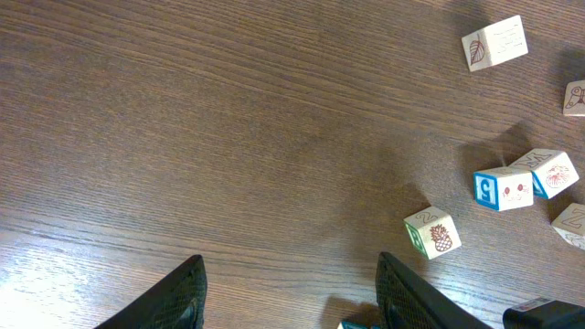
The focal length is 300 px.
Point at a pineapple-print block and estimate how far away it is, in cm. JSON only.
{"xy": [430, 224], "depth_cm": 24.6}
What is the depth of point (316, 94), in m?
0.258
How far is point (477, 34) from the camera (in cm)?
23.9
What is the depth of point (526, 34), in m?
0.264
